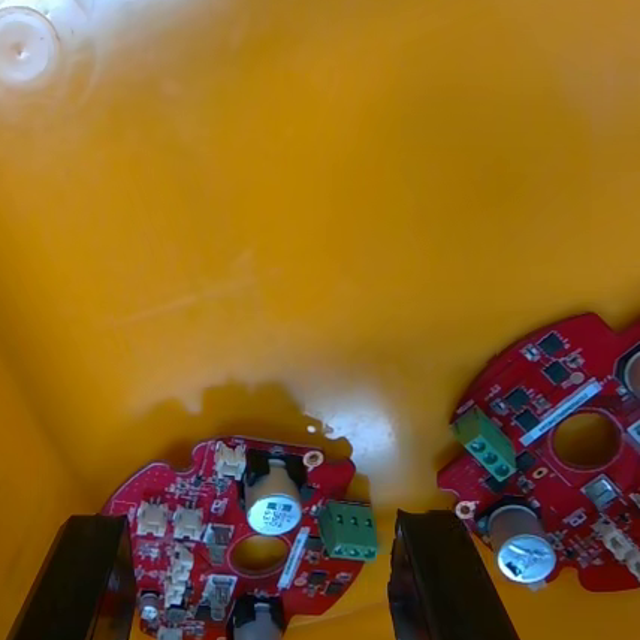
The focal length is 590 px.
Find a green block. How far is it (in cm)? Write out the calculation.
Position in the image: (349, 531)
Edge pixels: (320, 530), (374, 530)
Apparent span = 374 - 320 = 54 px
True span: about 1.7 cm
Depth = focal length * true span / apparent span = 590 * 1.7 / 54 = 18.6 cm
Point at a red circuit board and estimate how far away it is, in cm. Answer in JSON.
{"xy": [314, 582], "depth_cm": 19.6}
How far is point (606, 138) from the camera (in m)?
0.151
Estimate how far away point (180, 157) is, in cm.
15.7
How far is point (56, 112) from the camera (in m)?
0.154
